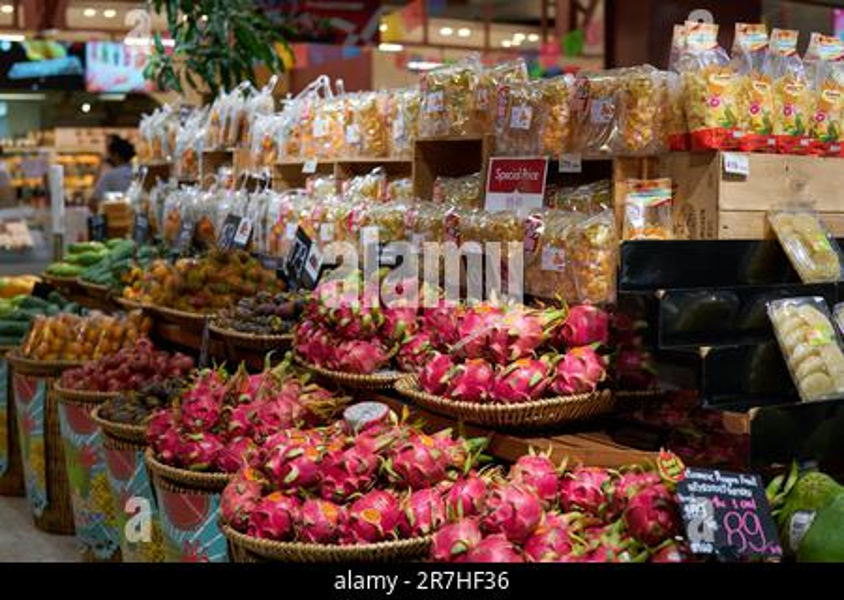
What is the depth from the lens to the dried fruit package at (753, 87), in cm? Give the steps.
Edge pixels: (748, 23), (758, 150)
Physical size across the line of sight ≈ 31.8 cm
Apparent size = √((758 − 748)² + (150 − 23)²) = 127 px
Focal length ≈ 1090 px
Distance from the camera = focal length × physical size / apparent size = 1090 × 31.8 / 127 = 272.9 cm
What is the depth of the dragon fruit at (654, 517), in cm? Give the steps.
Edge pixels: (652, 484), (652, 545)
Physical size across the line of sight ≈ 11.0 cm
Apparent size = 545 − 484 = 61 px
Distance from the camera = focal length × physical size / apparent size = 1090 × 11.0 / 61 = 196.6 cm
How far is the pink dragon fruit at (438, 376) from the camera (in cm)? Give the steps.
Edge pixels: (444, 354), (428, 392)
Physical size across the line of sight ≈ 10.0 cm
Apparent size = √((444 − 428)² + (392 − 354)²) = 41 px
Distance from the camera = focal length × physical size / apparent size = 1090 × 10.0 / 41 = 265.9 cm
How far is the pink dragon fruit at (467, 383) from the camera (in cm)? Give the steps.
Edge pixels: (446, 380), (493, 380)
Physical size across the line of sight ≈ 10.5 cm
Apparent size = 493 − 446 = 47 px
Distance from the camera = focal length × physical size / apparent size = 1090 × 10.5 / 47 = 243.5 cm
